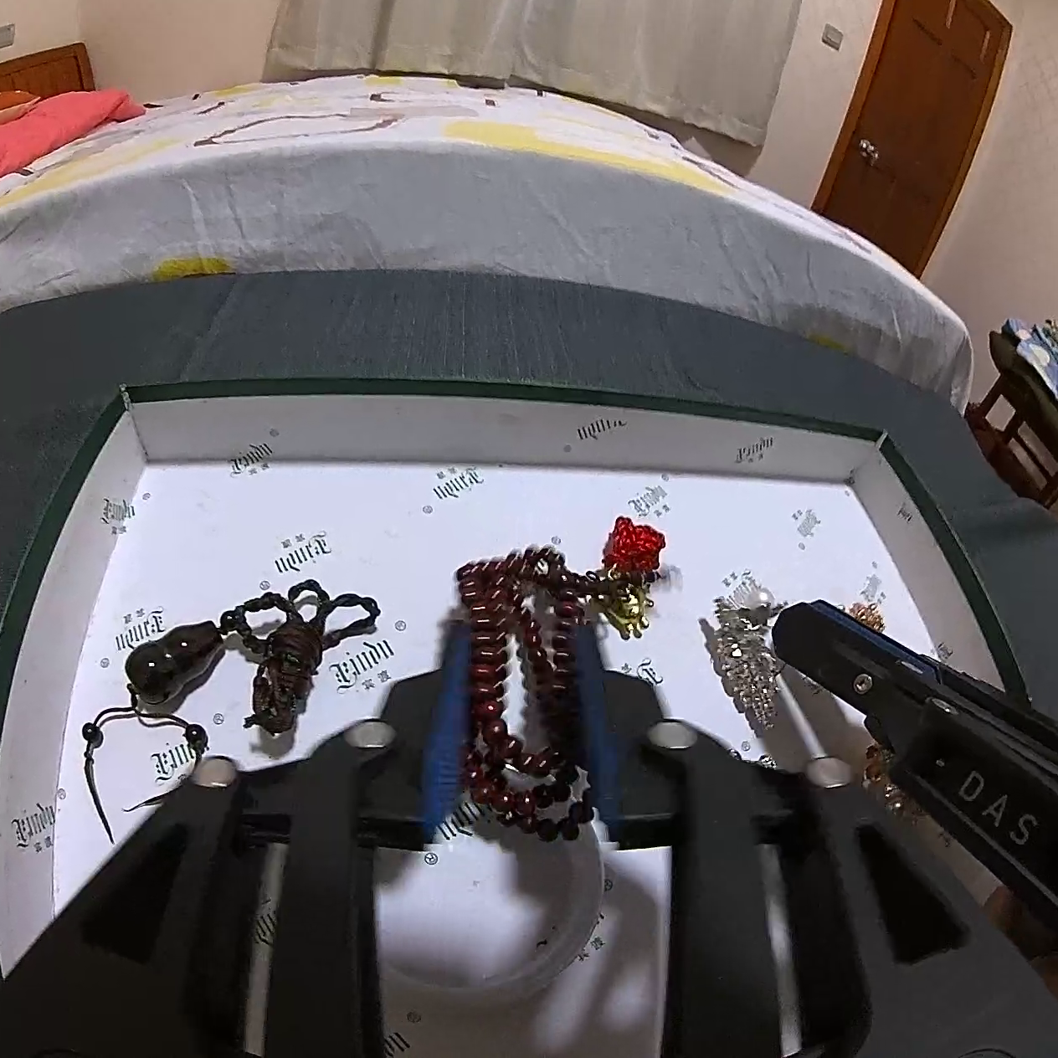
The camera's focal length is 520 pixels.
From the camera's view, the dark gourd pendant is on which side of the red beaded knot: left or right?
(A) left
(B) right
A
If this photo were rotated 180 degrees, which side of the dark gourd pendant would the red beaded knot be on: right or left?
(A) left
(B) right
A
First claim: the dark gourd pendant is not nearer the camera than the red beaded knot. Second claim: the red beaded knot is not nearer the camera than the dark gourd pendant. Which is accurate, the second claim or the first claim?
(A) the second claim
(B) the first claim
A
